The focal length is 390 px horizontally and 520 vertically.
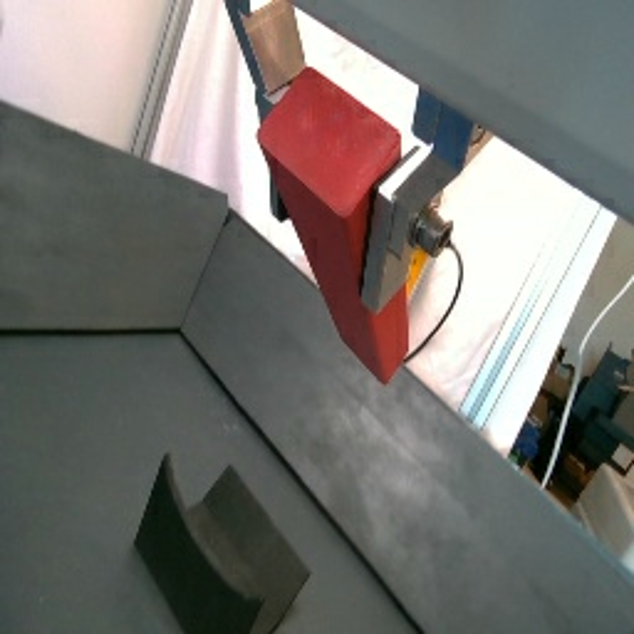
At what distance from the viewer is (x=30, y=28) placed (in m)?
0.816

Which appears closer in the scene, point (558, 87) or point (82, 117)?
point (558, 87)

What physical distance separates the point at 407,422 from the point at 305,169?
0.474 metres

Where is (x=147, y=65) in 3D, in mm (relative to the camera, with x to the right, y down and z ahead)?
(-426, -501, 1010)

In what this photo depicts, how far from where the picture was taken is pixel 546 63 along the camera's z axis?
0.061 meters

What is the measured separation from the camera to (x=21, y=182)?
458mm

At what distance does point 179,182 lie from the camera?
2.187ft

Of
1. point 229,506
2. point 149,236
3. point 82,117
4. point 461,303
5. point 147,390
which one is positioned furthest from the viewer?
point 82,117

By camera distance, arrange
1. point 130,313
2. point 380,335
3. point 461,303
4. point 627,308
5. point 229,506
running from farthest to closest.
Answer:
point 627,308 → point 461,303 → point 130,313 → point 229,506 → point 380,335

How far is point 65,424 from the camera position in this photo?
0.391 metres

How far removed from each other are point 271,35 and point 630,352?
4.968 meters

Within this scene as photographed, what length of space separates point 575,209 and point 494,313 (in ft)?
0.515

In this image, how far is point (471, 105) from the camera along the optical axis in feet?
0.241

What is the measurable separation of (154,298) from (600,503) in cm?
107.4

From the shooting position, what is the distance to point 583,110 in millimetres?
60

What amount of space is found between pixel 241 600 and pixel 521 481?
392 mm

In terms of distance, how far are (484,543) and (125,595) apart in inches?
15.64

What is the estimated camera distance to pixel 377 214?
0.110 meters

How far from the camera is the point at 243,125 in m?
0.879

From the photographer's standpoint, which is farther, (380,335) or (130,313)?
(130,313)

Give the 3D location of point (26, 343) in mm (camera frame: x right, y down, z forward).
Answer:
(-328, 20, 444)

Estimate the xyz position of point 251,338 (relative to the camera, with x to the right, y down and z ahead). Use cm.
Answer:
(-9.3, 2.2, 62.3)

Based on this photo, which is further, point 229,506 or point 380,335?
point 229,506
